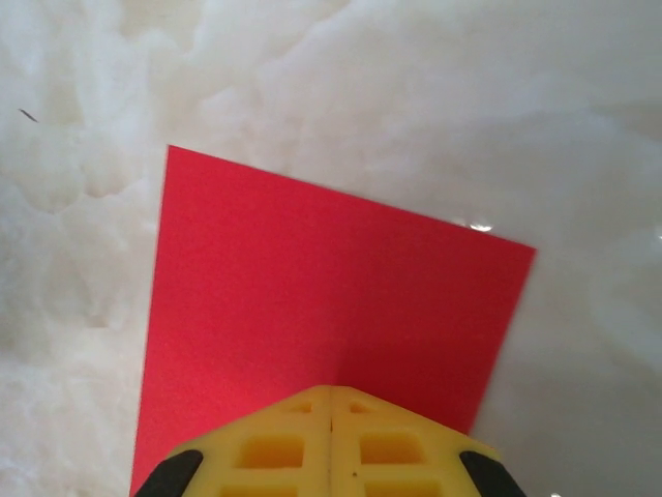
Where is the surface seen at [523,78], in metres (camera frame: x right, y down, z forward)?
(0.034, -0.031, 0.071)

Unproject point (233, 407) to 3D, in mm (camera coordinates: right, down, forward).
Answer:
(-27, 43, 112)

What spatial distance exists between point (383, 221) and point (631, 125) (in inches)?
1.78

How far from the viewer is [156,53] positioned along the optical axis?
10.7 cm

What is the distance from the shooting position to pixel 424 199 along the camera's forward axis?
8.2 cm

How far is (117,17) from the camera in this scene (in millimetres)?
112

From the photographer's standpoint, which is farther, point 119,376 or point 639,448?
point 119,376

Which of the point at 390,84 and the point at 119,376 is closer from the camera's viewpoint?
the point at 390,84

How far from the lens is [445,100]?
0.254ft

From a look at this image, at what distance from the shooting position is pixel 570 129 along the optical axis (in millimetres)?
69

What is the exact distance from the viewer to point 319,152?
91 millimetres

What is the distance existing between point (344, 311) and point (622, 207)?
0.056 meters

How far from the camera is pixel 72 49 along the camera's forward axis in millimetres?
122

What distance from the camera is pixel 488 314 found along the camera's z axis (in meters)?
0.079

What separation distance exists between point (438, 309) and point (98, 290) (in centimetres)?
11.1

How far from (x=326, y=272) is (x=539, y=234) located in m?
0.044

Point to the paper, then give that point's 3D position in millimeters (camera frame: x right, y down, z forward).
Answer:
[311,291], at (-5, 9, 95)

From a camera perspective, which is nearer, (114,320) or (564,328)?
(564,328)
